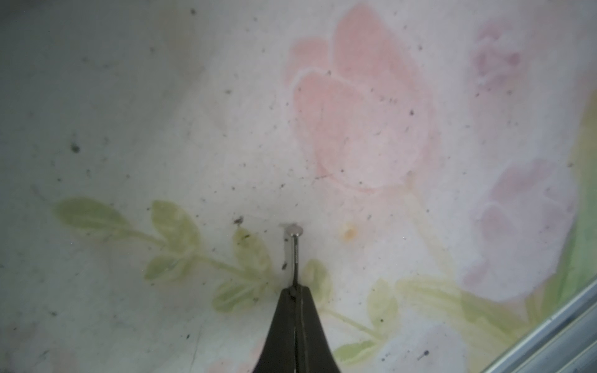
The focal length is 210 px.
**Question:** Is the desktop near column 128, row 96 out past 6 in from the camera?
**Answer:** nope

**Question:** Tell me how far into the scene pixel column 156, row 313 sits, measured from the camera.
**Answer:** roughly 3.6 in

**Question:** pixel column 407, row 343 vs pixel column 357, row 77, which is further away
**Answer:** pixel column 407, row 343

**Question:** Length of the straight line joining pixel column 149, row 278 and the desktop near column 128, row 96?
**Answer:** roughly 2.7 in

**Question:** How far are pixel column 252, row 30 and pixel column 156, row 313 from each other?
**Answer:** roughly 4.5 in

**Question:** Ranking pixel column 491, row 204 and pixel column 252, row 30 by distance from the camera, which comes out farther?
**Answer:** pixel column 491, row 204

